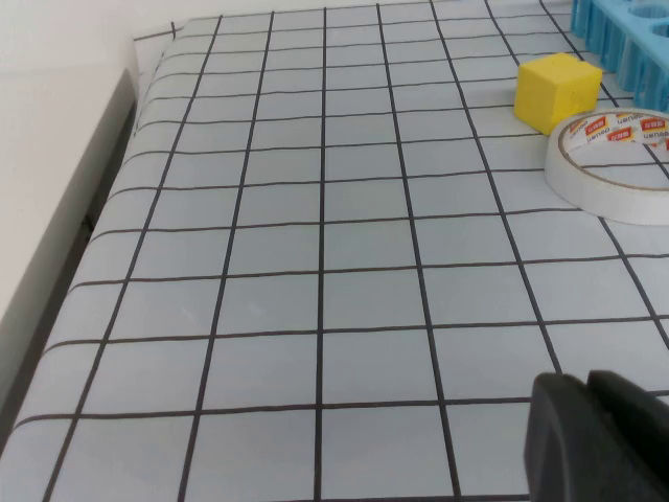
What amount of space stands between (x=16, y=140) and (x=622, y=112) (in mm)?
485

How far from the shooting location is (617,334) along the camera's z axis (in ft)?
0.951

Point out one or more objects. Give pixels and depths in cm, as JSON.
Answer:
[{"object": "rack", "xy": [626, 38], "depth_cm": 43.6}, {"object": "yellow cube", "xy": [558, 91], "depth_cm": 40.2}]

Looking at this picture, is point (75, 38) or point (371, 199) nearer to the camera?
point (371, 199)

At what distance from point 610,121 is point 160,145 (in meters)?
0.300

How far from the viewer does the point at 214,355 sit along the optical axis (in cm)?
29.3

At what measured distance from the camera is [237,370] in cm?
28.5

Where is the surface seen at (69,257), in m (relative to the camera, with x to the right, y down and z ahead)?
(-0.198, 0.000, 0.475)

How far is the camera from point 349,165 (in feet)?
1.357

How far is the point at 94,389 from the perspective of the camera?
281mm

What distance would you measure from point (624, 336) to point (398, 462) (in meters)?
0.122

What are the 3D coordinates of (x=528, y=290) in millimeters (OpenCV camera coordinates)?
(94, 16, 315)

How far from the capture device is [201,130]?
461 millimetres

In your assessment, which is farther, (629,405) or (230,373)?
(230,373)

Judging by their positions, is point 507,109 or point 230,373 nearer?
point 230,373

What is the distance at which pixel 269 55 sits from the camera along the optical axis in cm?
56.1

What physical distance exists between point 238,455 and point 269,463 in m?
0.013

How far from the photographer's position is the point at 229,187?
40.0 centimetres
